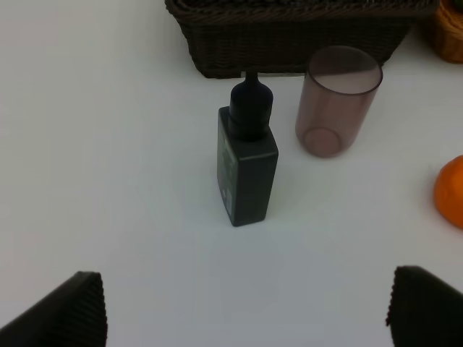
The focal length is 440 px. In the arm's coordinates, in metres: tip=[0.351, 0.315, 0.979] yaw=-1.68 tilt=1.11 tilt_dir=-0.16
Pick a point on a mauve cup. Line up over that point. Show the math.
Mauve cup: at (336, 101)
Spot straight below the gripper: below the image
Gap right in the image ~ 0.101 m
Gap up in the image ~ 0.244 m
Image right, in the arm's axes = (cos(yaw), sin(yaw)) = (cos(-1.68), sin(-1.68)) = (-0.109, -0.994)
Image up, in the arm's axes = (-sin(yaw), cos(yaw)) = (0.994, -0.109)
Move = gap right * image right + gap up * image up = 0.101 * (-0.109, -0.994) + 0.244 * (0.994, -0.109) = (0.232, -0.127) m
Goal = tip + move = (0.351, 0.315) + (0.232, -0.127) = (0.583, 0.188) m
Length of the move = sqrt(0.232**2 + (-0.127)**2) = 0.264 m
Lined up before moving (within 0.02 m)? 0.264 >= 0.02, so no
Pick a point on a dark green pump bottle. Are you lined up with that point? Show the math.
Dark green pump bottle: at (247, 170)
Spot straight below the gripper: below the image
Gap right in the image ~ 0.021 m
Gap up in the image ~ 0.167 m
Image right, in the arm's axes = (cos(yaw), sin(yaw)) = (cos(-1.68), sin(-1.68)) = (-0.109, -0.994)
Image up, in the arm's axes = (-sin(yaw), cos(yaw)) = (0.994, -0.109)
Move = gap right * image right + gap up * image up = 0.021 * (-0.109, -0.994) + 0.167 * (0.994, -0.109) = (0.164, -0.039) m
Goal = tip + move = (0.351, 0.315) + (0.164, -0.039) = (0.515, 0.276) m
Length of the move = sqrt(0.164**2 + (-0.039)**2) = 0.169 m
Lined up (within 0.02 m)? 0.169 >= 0.02, so no
